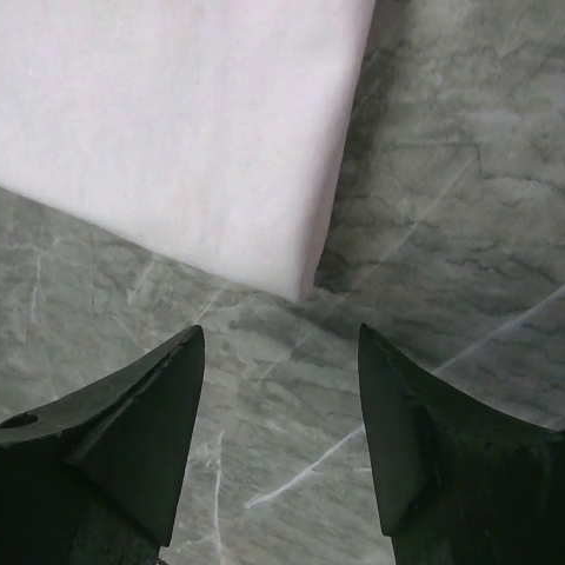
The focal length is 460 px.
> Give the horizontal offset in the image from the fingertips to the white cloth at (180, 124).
2.6 cm left or so.
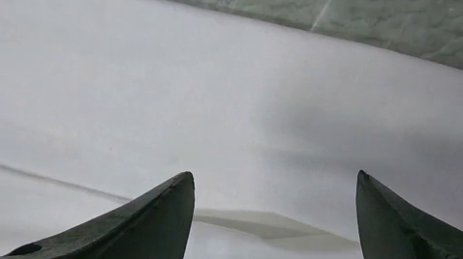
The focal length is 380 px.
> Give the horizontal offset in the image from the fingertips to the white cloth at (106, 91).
9.7 cm left or so.
